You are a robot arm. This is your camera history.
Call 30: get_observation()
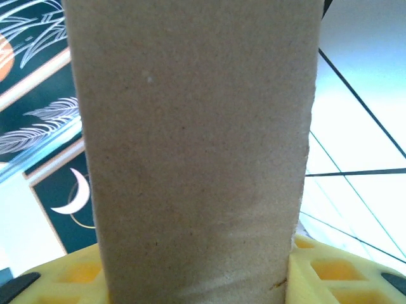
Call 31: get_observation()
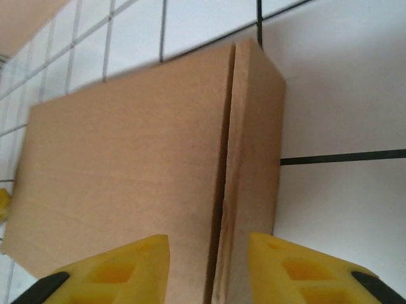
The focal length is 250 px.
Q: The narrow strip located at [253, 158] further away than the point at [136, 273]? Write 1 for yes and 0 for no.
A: 1
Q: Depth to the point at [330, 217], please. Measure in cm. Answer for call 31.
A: 12.6
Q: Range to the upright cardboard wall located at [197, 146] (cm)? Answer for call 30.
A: 5.7
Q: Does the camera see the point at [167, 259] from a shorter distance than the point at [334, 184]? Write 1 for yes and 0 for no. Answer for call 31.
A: 1
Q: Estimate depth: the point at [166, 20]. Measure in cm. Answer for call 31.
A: 23.9
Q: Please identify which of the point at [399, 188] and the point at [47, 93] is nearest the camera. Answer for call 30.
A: point at [399, 188]
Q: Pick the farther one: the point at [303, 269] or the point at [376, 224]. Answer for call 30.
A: point at [376, 224]
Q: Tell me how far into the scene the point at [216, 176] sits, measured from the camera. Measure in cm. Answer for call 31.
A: 11.2
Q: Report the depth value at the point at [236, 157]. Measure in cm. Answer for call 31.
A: 11.1
